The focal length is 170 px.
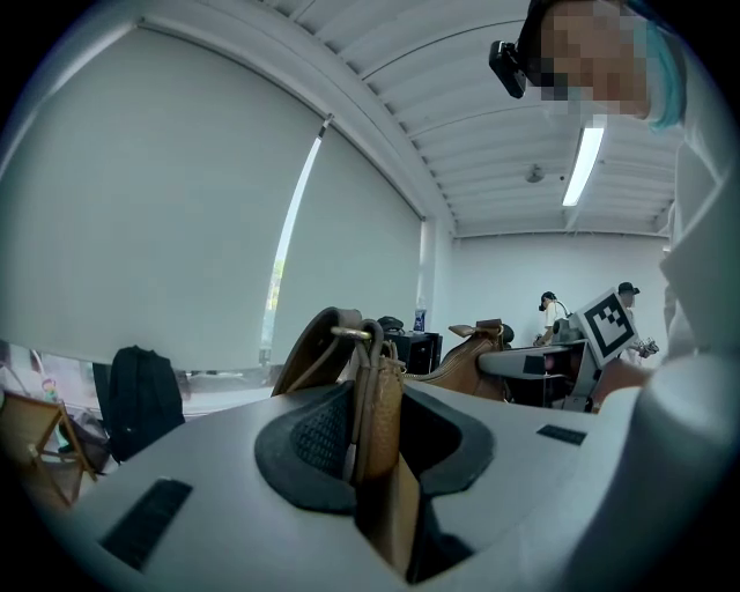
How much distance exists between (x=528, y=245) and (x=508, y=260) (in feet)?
1.58

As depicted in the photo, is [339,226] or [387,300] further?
[387,300]

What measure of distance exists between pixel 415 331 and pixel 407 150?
5.945ft

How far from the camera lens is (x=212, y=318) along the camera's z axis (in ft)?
2.10

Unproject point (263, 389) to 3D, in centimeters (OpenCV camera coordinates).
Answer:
(-86.4, 75.8, 115.7)

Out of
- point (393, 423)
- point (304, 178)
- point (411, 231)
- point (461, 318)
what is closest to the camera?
point (393, 423)

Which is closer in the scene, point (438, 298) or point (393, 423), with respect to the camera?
point (393, 423)

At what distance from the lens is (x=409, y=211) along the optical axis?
2.13m

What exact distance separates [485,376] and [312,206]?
3.963ft

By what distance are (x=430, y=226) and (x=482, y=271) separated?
1269 millimetres

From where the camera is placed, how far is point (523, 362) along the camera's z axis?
13.9 centimetres

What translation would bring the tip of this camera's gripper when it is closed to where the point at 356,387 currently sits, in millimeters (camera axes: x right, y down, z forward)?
(-16, -3, -23)

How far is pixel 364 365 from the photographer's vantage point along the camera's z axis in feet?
0.29

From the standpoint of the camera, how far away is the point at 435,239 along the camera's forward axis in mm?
2323

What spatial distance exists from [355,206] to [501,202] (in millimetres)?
2360

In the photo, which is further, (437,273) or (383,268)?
(437,273)

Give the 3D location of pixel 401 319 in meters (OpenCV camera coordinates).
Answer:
(0.345, 0.292, 1.956)

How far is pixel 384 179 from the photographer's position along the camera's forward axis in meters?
1.67

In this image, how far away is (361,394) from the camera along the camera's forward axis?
8.4 centimetres

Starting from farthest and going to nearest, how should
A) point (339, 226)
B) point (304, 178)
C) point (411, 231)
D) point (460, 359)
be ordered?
point (411, 231), point (339, 226), point (304, 178), point (460, 359)

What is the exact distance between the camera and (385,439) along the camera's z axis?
76 mm

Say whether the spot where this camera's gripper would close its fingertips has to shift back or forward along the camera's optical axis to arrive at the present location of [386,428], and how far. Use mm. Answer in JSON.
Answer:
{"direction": "back", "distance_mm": 32}

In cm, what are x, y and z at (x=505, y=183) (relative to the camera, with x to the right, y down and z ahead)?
(176.4, -146.1, 172.1)

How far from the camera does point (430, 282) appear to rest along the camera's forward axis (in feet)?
7.36

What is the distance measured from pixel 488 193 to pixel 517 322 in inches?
79.33

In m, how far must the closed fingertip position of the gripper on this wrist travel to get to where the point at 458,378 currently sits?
0.11

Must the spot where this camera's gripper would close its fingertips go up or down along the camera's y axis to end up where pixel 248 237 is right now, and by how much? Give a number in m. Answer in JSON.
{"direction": "up", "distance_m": 0.340}
